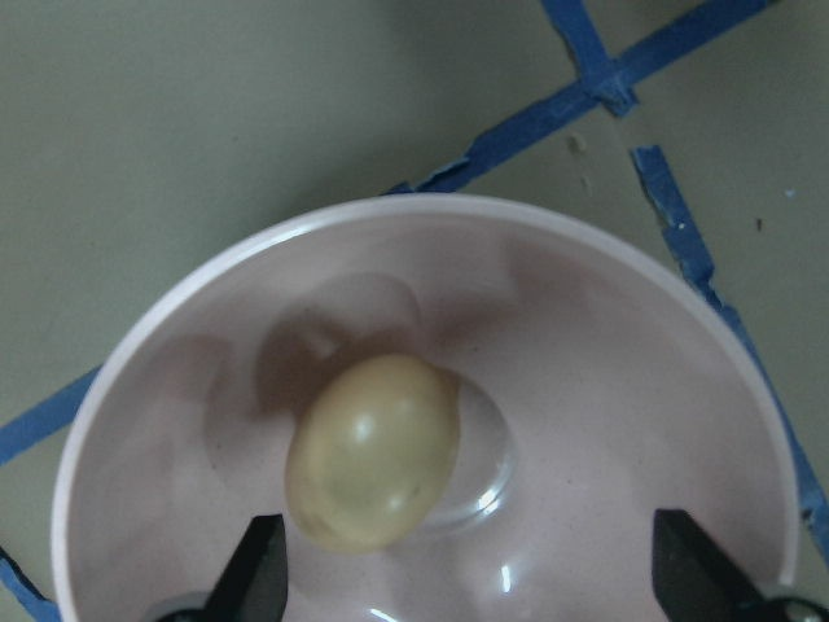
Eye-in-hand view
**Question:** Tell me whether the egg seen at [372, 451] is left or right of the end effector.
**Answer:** From what I can see, left.

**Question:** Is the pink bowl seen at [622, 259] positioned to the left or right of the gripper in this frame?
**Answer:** Right!

